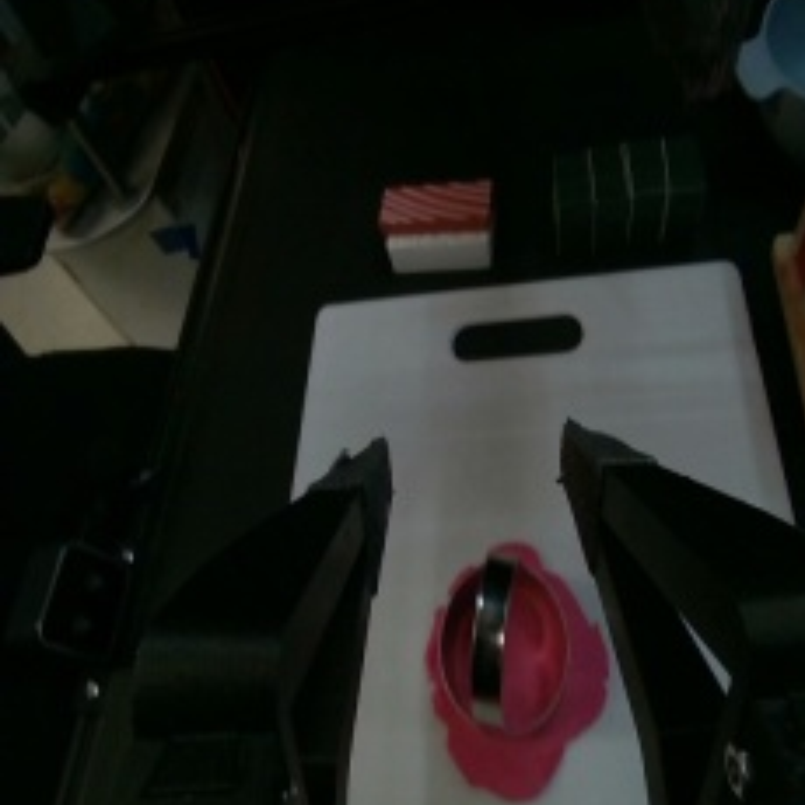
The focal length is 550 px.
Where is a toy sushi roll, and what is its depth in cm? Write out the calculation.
Pixel: (631, 187)
Opposite edges: (554, 197), (705, 197)
Apparent span = 705 - 554 = 151 px
True span ~ 8.9 cm
Depth = focal length * true span / apparent span = 550 * 8.9 / 151 = 32.4 cm
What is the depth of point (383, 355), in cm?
35.2
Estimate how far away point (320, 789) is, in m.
0.10
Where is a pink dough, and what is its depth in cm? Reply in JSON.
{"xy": [526, 747], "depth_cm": 24.9}
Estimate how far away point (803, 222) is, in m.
0.29
